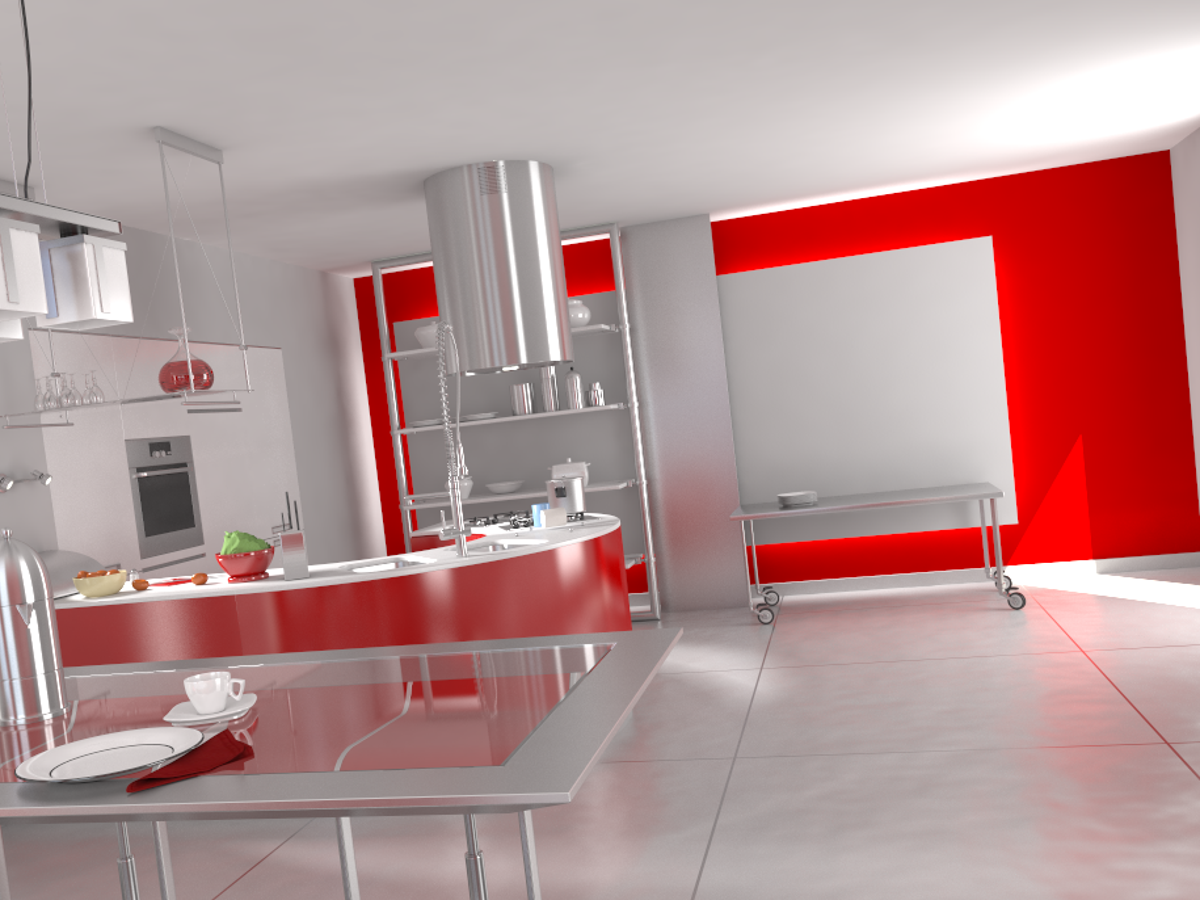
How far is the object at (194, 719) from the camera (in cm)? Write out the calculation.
Endpoints: (163, 716), (254, 704)
Actual span: about 12.6 cm
Span in the image = sqrt((254 - 163)^2 + (716 - 704)^2) = 92 px
Focal length: about 1160 px
Distance = focal length * actual span / span in the image = 1160 * 12.6 / 92 = 158.9 cm
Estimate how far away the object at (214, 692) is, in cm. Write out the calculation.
Endpoints: (184, 688), (244, 688)
Actual span: about 8.2 cm
Span in the image = 244 - 184 = 60 px
Distance = focal length * actual span / span in the image = 1160 * 8.2 / 60 = 158.5 cm
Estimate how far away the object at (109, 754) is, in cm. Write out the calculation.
Endpoints: (16, 773), (203, 739)
Actual span: about 22.9 cm
Span in the image = sqrt((203 - 16)^2 + (773 - 739)^2) = 190 px
Distance = focal length * actual span / span in the image = 1160 * 22.9 / 190 = 139.8 cm
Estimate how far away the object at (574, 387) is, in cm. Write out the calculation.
Endpoints: (573, 369), (576, 409)
Actual span: about 26.2 cm
Span in the image = sqrt((576 - 573)^2 + (409 - 369)^2) = 40 px
Distance = focal length * actual span / span in the image = 1160 * 26.2 / 40 = 759.8 cm
